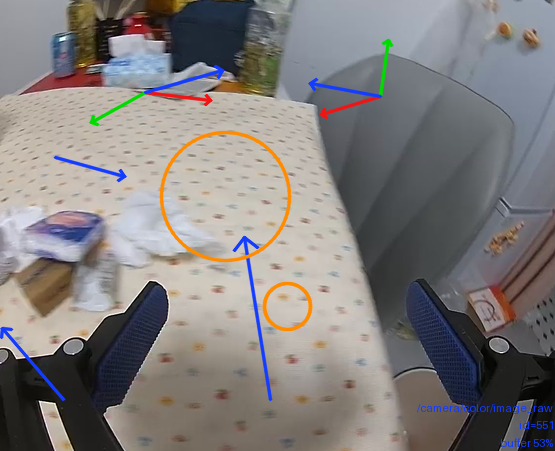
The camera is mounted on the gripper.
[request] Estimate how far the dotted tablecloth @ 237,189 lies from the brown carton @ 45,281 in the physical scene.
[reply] 225 mm
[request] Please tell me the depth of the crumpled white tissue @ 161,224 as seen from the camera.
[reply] 231 mm
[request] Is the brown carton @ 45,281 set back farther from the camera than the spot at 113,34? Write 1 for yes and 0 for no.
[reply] 0
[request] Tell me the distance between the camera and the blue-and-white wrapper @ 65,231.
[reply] 192 mm
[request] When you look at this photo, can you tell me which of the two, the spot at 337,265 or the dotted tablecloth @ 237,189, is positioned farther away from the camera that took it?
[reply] the dotted tablecloth @ 237,189
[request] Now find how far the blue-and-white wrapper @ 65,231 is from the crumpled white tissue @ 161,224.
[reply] 81 mm
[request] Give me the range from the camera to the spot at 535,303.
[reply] 988 mm
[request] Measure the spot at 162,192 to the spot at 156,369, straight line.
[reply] 193 mm
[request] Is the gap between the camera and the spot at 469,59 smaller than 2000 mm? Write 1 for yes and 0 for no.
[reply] 1
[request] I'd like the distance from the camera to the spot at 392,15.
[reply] 827 mm
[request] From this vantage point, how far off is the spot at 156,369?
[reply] 178 mm
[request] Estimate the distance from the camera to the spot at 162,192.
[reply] 310 mm
